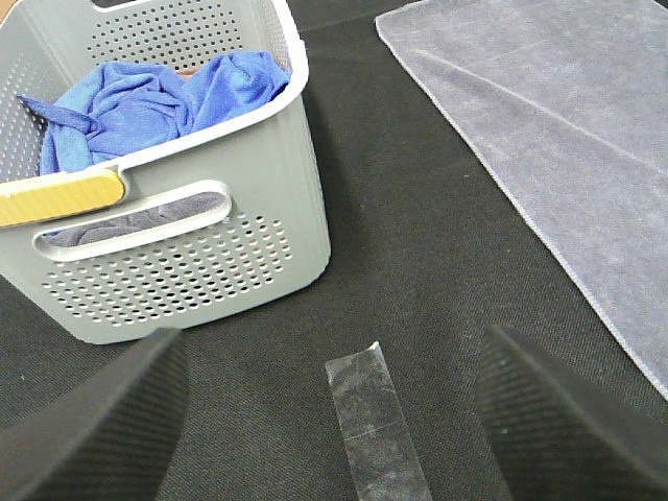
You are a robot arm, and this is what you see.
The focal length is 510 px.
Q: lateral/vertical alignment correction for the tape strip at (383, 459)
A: Right: 4cm; down: 19cm.
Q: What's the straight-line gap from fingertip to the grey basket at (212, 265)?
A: ~27cm.
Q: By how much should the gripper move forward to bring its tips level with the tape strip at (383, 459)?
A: ~17cm.
